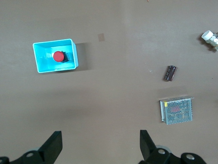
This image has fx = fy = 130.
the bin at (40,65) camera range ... 50 centimetres
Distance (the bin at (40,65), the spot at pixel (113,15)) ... 35 centimetres
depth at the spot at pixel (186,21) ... 53 centimetres
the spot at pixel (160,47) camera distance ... 54 centimetres
